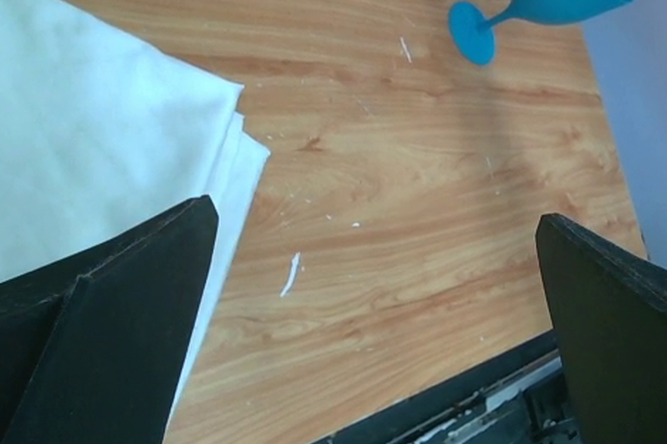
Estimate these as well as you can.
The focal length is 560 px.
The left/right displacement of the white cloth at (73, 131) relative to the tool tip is 17.2 centimetres left.
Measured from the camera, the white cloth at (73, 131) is 30.9 centimetres away.
